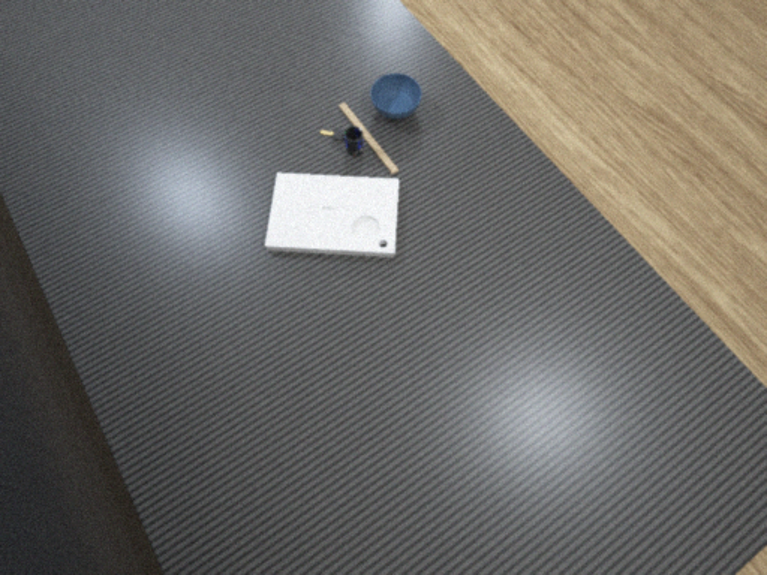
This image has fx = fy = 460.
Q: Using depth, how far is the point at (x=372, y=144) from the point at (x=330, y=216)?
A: around 17 centimeters
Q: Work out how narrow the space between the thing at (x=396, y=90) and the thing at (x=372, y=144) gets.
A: around 4 centimeters
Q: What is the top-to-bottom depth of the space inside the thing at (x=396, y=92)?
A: around 3 centimeters
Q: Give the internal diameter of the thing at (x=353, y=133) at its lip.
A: around 3 centimeters
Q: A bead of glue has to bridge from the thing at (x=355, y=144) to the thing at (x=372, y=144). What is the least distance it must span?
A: around 1 centimeter
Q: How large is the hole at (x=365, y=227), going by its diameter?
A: around 5 centimeters
